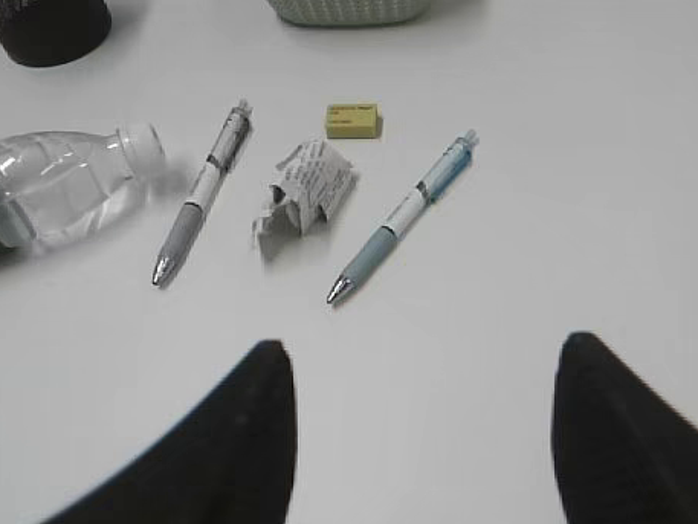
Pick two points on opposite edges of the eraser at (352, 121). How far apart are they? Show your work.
Actual span: about 3.3 cm
Endpoints: (326, 121), (378, 121)
Span in pixels = 378 - 326 = 52 px
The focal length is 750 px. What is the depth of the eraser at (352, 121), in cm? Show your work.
Distance from the camera = focal length * actual span / span in pixels = 750 * 3.3 / 52 = 47.6 cm
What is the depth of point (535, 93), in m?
0.49
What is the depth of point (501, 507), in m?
0.33
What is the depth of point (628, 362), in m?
0.37
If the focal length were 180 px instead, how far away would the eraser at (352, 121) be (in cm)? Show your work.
Distance from the camera = focal length * actual span / span in pixels = 180 * 3.3 / 52 = 11.4 cm
